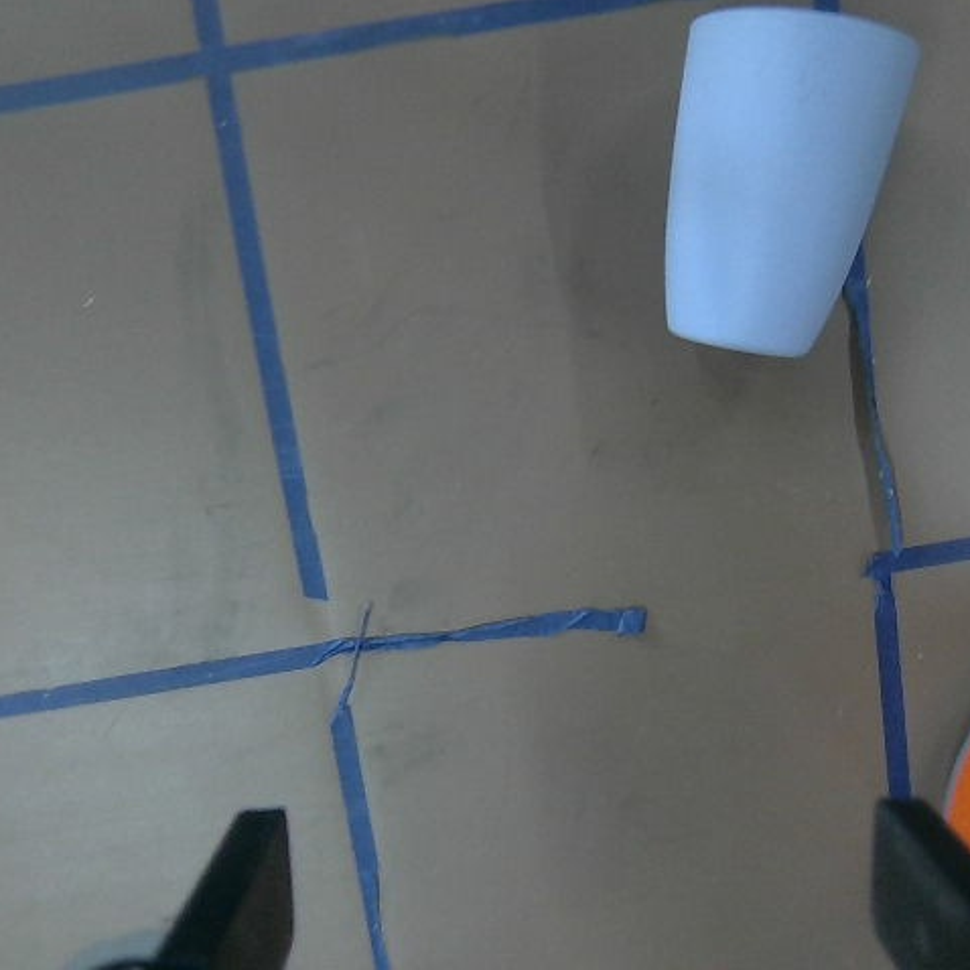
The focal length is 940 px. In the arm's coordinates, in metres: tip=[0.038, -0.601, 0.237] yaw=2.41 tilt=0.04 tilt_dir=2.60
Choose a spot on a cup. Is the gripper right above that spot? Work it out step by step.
Cup: at (792, 92)
Spot straight below the gripper: (519, 569)
Offset right in the image ≈ 0.088 m
Offset up in the image ≈ 0.168 m
Image right, in the arm's axes = (cos(yaw), sin(yaw)) = (cos(2.41), sin(2.41)) = (-0.744, 0.668)
Image up, in the arm's axes = (-sin(yaw), cos(yaw)) = (-0.668, -0.744)
Move = offset right · image right + offset up · image up = 0.088 · (-0.744, 0.668) + 0.168 · (-0.668, -0.744) = (-0.178, -0.066) m
Target = tip + move = (0.038, -0.601) + (-0.178, -0.066) = (-0.140, -0.667) m
Length of the move = √((-0.178)² + (-0.066)²) = 0.190 m
Lined up (within 0.02 m)? 0.190 ≥ 0.02, so no
